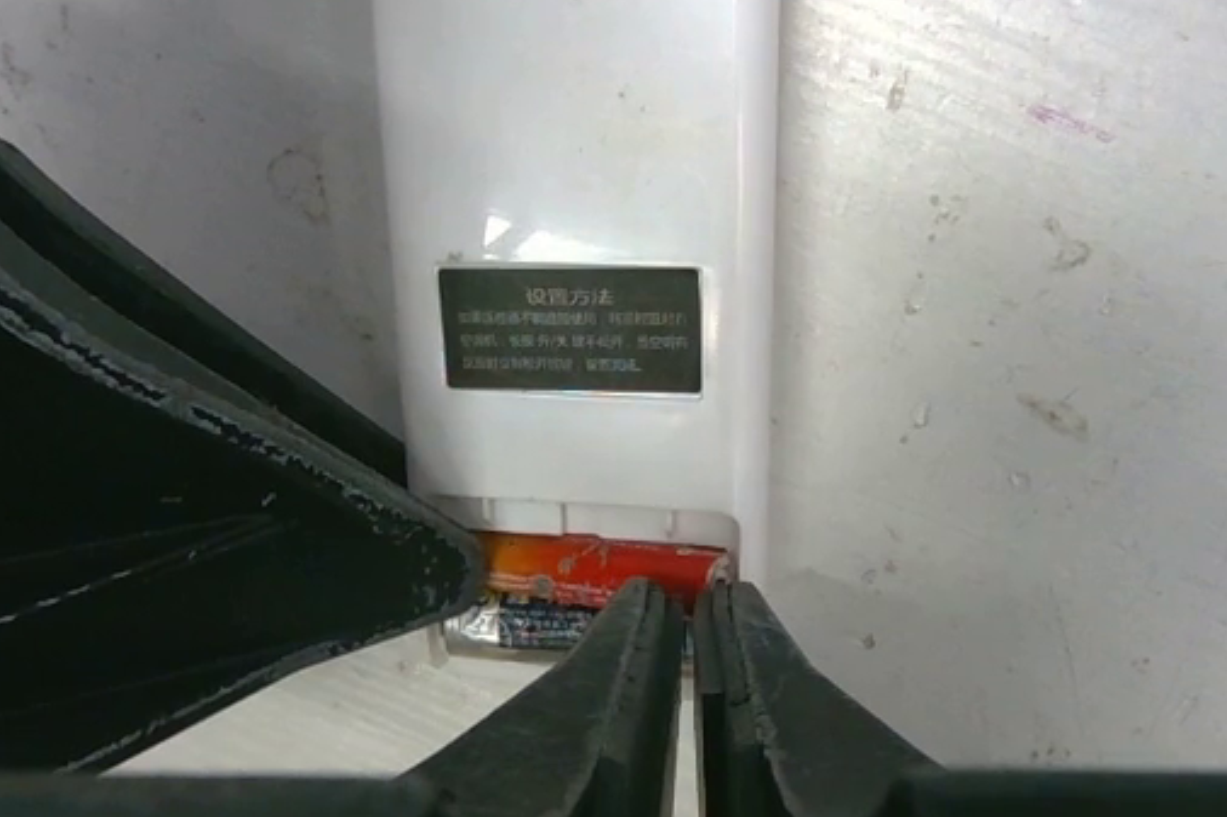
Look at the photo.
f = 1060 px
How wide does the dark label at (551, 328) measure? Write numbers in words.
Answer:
seventeen millimetres
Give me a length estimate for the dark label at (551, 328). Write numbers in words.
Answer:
thirty-seven millimetres
